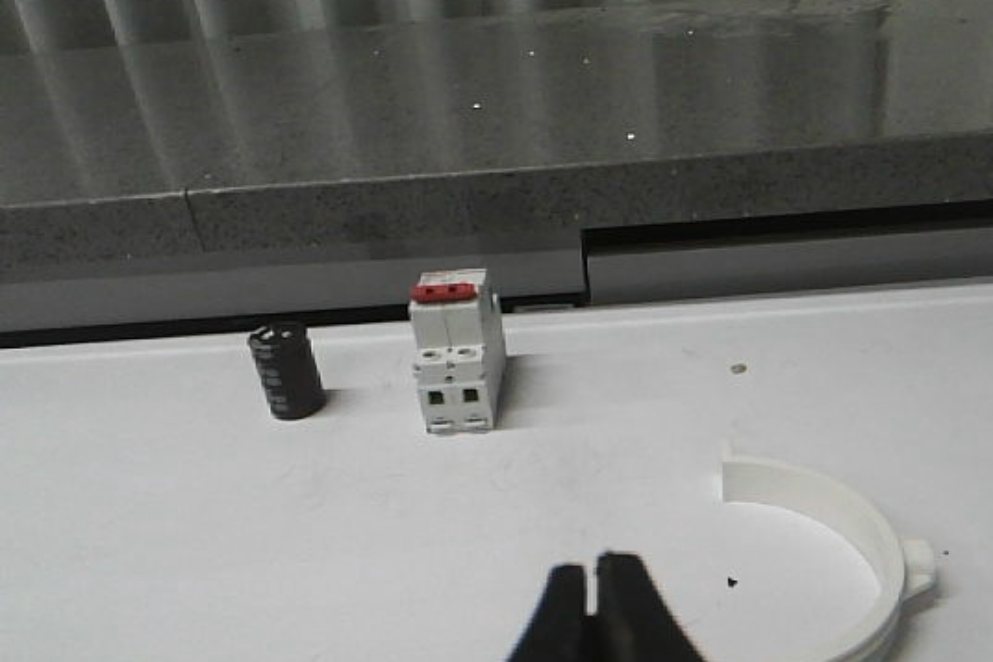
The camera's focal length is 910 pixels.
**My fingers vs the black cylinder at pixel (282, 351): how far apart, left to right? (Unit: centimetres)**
Relative to the jaws, the side-to-side position of the black cylinder at pixel (282, 351) is 16.4cm left.

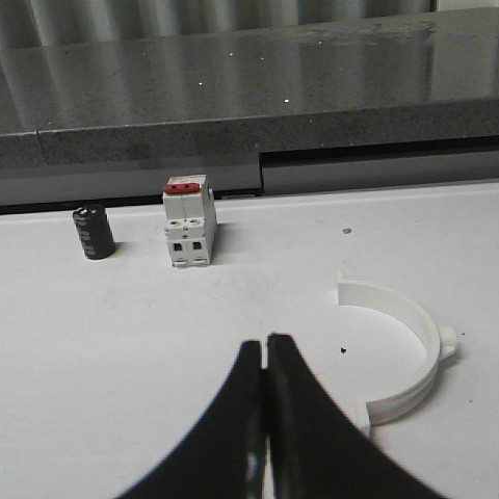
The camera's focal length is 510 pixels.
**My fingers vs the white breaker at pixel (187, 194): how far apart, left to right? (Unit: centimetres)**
Relative to the jaws, the side-to-side position of the white breaker at pixel (187, 194) is 7.1cm left.

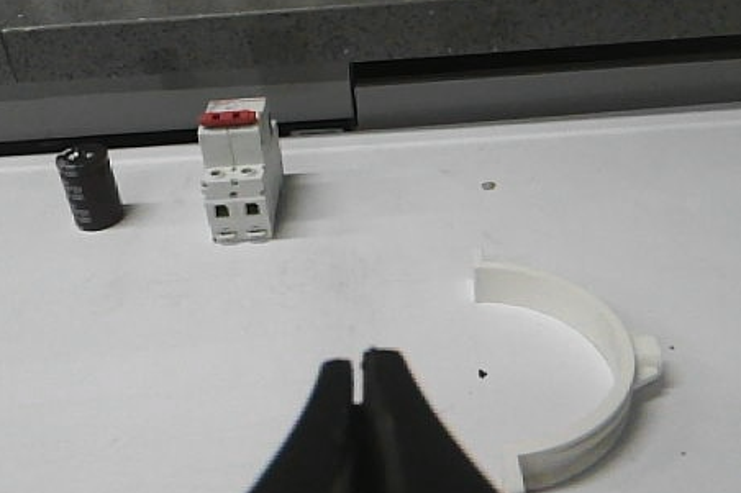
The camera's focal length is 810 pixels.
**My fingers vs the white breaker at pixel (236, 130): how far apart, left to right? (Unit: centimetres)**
Relative to the jaws, the side-to-side position of the white breaker at pixel (236, 130) is 7.1cm left.

